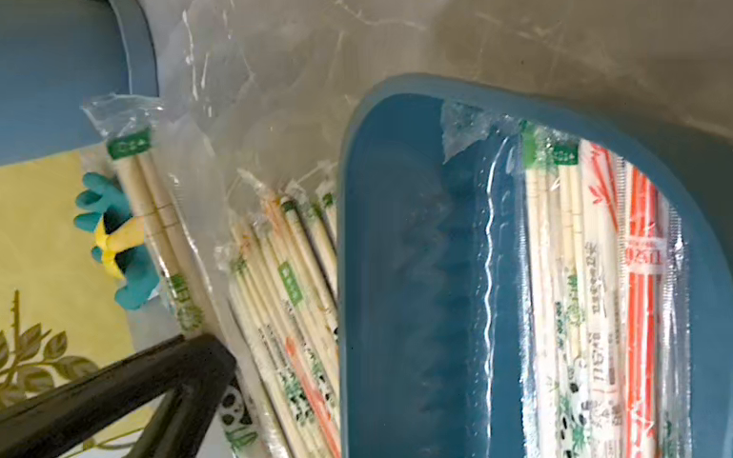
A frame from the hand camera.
the depth at point (443, 36) in m? -> Roughly 0.284 m.
If I'm looking through this camera, how far away is the teal storage box near (433, 383) in m? -> Roughly 0.299 m.
Estimate depth: point (535, 233). Give it in m. -> Roughly 0.238 m.
How far away from the viewer does point (337, 109) sit in m? -> Roughly 0.370 m.
So how far away from us is point (469, 33) in this picture in m? -> Roughly 0.270 m.
